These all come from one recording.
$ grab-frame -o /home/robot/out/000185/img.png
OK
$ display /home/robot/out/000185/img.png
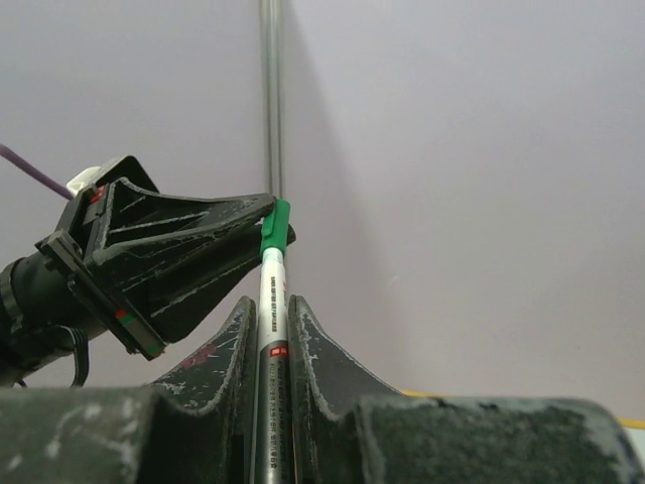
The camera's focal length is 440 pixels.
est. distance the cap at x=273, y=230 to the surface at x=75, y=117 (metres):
0.547
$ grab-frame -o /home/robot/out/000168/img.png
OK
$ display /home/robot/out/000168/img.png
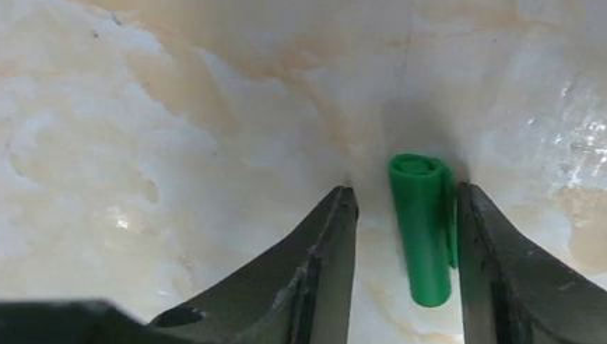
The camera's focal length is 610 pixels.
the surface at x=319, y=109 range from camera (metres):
0.142
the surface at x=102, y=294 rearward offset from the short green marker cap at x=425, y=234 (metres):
0.035
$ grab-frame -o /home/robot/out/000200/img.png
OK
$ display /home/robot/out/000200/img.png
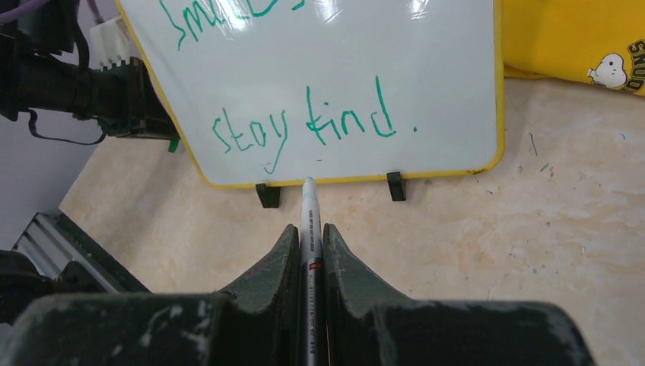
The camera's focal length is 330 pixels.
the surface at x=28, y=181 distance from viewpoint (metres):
0.636
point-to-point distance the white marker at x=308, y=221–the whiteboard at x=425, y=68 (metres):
0.188
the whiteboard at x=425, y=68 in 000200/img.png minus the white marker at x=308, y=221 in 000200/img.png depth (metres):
0.121
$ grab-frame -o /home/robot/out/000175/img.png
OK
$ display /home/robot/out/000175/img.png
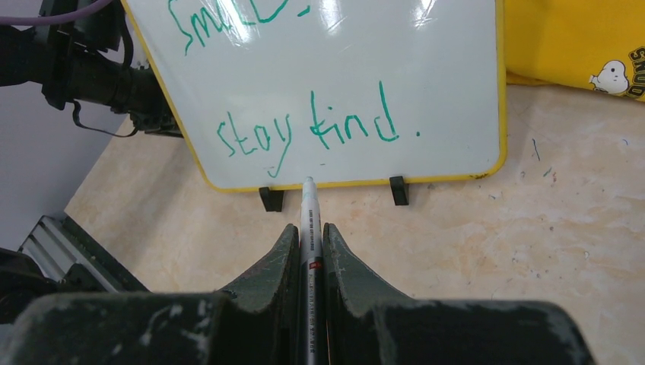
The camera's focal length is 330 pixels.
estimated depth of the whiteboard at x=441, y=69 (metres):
0.267
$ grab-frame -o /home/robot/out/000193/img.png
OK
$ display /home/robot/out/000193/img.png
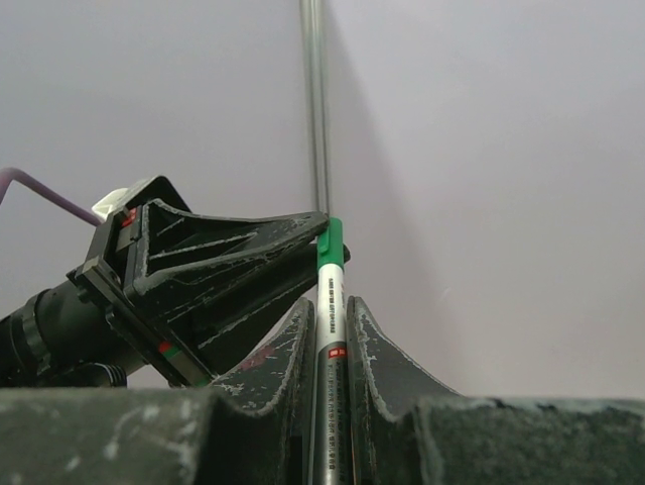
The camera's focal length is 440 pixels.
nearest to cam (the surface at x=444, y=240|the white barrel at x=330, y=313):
white barrel at x=330, y=313
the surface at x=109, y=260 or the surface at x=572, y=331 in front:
surface at x=109, y=260
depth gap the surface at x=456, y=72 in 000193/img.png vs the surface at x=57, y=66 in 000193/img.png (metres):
0.135
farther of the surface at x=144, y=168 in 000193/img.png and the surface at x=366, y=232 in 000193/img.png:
surface at x=366, y=232 in 000193/img.png
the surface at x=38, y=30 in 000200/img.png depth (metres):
0.331
